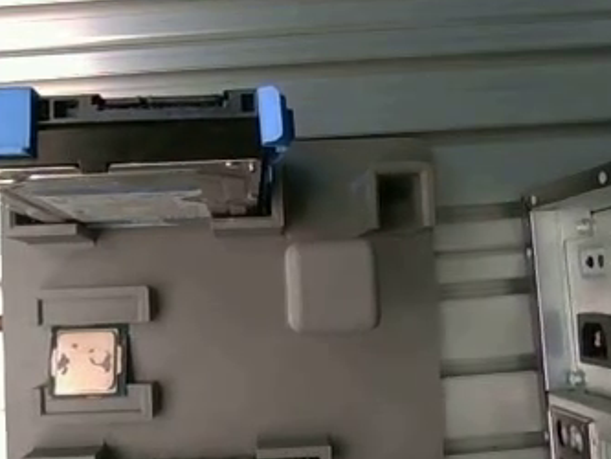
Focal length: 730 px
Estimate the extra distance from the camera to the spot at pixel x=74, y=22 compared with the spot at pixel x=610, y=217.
~4.9 centimetres
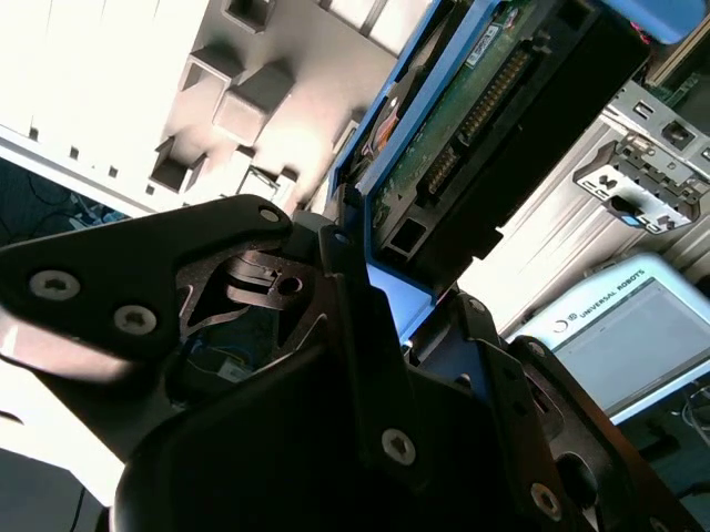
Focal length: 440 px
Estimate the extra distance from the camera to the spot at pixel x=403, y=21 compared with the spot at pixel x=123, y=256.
~29.1 centimetres
